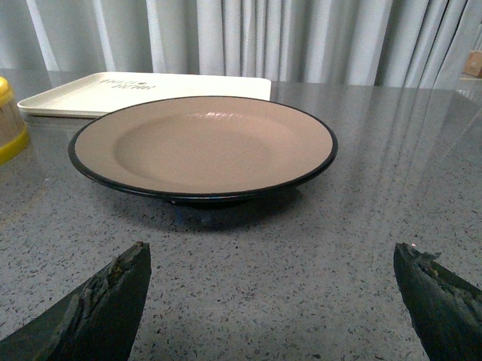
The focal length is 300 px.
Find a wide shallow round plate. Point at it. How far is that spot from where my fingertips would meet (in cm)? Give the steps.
Where the fingertips would meet: pixel (264, 251), depth ≈ 10.0 cm
Wide shallow round plate: pixel (196, 148), depth ≈ 30.7 cm
Ahead = object depth − fingertip depth = 30.7 − 10.0 = 20.7 cm
Right of the fingertips ≈ -5.3 cm
Down from the fingertips ≈ -5.9 cm
Total distance = √(ahead² + right² + down²) = √(20.7² + (-5.3)² + (-5.9)²) = 22.2 cm
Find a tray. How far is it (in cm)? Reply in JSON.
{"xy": [98, 94], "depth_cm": 56.5}
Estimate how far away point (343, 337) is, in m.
0.151
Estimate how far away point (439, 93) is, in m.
0.607
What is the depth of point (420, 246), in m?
0.212
